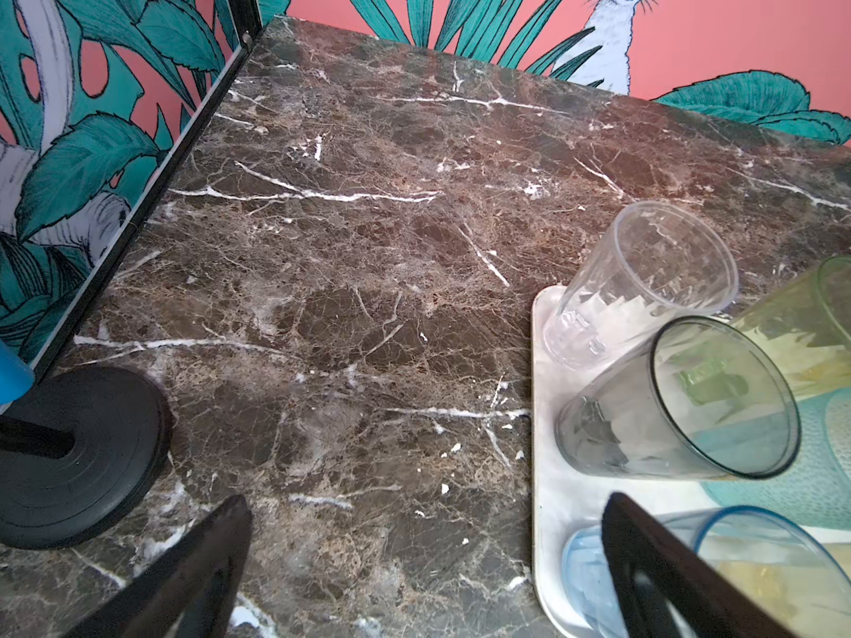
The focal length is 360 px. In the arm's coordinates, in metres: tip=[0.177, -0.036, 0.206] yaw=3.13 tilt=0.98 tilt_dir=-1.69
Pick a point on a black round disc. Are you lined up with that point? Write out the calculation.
Black round disc: at (41, 503)
Spot straight below the gripper: (381, 518)
Gap right in the picture ≈ -0.221 m
Gap up in the picture ≈ 0.007 m
Picture right, in the arm's axes = (cos(yaw), sin(yaw)) = (cos(3.13), sin(3.13)) = (-1.000, 0.012)
Picture up, in the arm's axes = (-sin(yaw), cos(yaw)) = (-0.012, -1.000)
Move = gap right × picture right + gap up × picture up = -0.221 × (-1.000, 0.012) + 0.007 × (-0.012, -1.000) = (0.221, -0.010) m
Goal = tip + move = (0.177, -0.036) + (0.221, -0.010) = (0.398, -0.046) m
Distance to move = √(0.221² + (-0.010)²) = 0.221 m
Lined up (within 0.02 m)? 0.221 ≥ 0.02, so no
